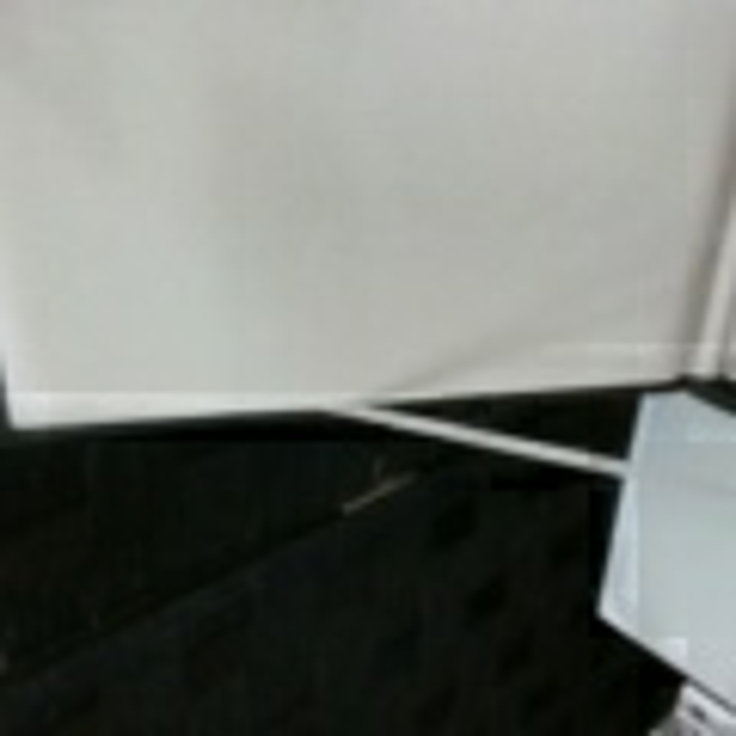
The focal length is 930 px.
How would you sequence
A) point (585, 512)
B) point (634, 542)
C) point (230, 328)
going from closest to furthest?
point (230, 328), point (634, 542), point (585, 512)

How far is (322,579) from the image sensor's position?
0.565m

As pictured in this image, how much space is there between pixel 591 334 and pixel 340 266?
0.323ft

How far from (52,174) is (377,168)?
7.5 cm

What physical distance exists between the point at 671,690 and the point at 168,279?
954 mm

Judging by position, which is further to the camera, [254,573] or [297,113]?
[254,573]

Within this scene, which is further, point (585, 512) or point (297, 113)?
point (585, 512)

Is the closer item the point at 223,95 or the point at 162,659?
the point at 223,95

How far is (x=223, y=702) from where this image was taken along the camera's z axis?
54.2cm

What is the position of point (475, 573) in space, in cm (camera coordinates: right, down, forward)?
(5.8, 13.1, 69.1)

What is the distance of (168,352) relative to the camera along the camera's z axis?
232 mm

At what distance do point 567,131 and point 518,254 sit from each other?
3.6 centimetres

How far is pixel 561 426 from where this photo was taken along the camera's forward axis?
2.330 feet

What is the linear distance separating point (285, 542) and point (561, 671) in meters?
0.430

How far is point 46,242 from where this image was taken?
211 millimetres

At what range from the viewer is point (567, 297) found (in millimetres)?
286

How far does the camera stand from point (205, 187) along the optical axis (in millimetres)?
214

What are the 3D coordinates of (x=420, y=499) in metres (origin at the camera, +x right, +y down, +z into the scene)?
(0.015, 0.067, 0.607)

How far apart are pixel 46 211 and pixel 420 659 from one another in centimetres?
53.3

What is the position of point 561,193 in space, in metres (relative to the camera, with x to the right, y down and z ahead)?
(0.047, -0.059, 0.268)

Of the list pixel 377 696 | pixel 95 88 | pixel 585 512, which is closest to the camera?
pixel 95 88

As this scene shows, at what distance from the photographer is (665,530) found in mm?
401

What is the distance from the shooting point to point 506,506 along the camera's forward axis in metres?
0.686
